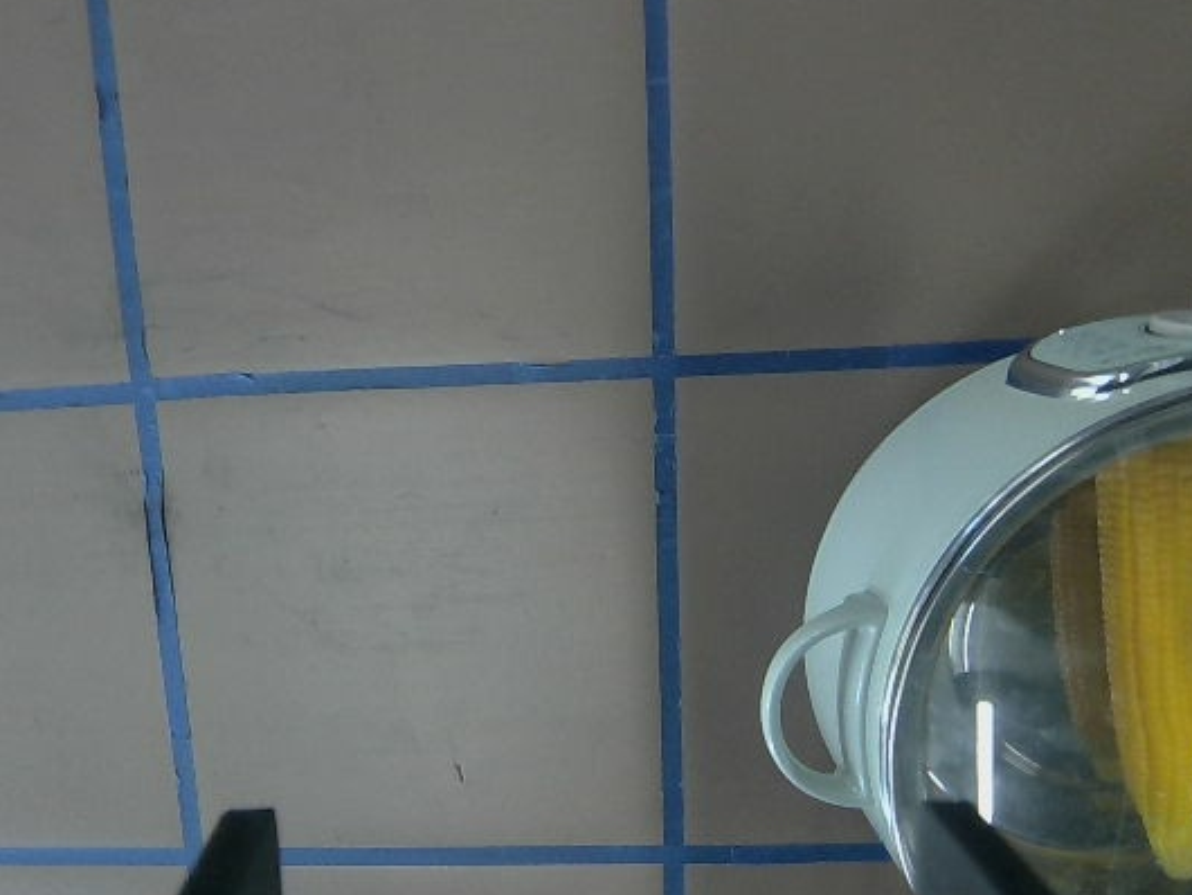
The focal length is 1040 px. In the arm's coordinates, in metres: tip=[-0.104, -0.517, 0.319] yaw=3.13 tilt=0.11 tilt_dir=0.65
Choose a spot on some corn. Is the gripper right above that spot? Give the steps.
Corn: at (1159, 498)
Where the gripper would land: (594, 461)
Error right in the picture ≈ 0.201 m
Error up in the picture ≈ 0.003 m
Picture right, in the arm's axes = (cos(yaw), sin(yaw)) = (cos(3.13), sin(3.13)) = (-1.000, 0.012)
Picture up, in the arm's axes = (-sin(yaw), cos(yaw)) = (-0.012, -1.000)
Move = error right · picture right + error up · picture up = 0.201 · (-1.000, 0.012) + 0.003 · (-0.012, -1.000) = (-0.201, -0.001) m
Goal = tip + move = (-0.104, -0.517) + (-0.201, -0.001) = (-0.305, -0.518) m
Distance to move = √((-0.201)² + (-0.001)²) = 0.201 m
Lined up (within 0.02 m)? 0.201 ≥ 0.02, so no
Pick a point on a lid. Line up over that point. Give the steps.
Lid: at (1053, 698)
Where the gripper would land: (594, 461)
Error right in the picture ≈ 0.192 m
Error up in the picture ≈ -0.093 m
Picture right, in the arm's axes = (cos(yaw), sin(yaw)) = (cos(3.13), sin(3.13)) = (-1.000, 0.012)
Picture up, in the arm's axes = (-sin(yaw), cos(yaw)) = (-0.012, -1.000)
Move = error right · picture right + error up · picture up = 0.192 · (-1.000, 0.012) + (-0.093) · (-0.012, -1.000) = (-0.191, 0.095) m
Goal = tip + move = (-0.104, -0.517) + (-0.191, 0.095) = (-0.295, -0.422) m
Distance to move = √((-0.191)² + 0.095²) = 0.213 m
Already lined up (within 0.02 m)? 0.213 ≥ 0.02, so no
